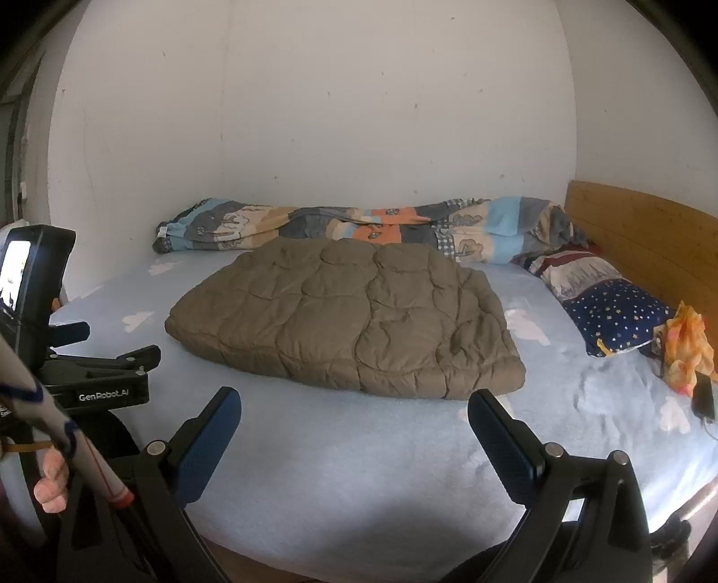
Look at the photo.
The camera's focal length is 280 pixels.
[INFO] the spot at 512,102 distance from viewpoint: 90.3 centimeters.
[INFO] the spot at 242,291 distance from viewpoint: 40.7 centimeters.
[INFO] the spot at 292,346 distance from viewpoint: 32.1 centimeters.
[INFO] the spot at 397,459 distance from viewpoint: 25.4 centimeters.
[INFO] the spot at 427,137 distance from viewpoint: 109.5 centimeters.
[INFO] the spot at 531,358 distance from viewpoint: 40.5 centimeters.
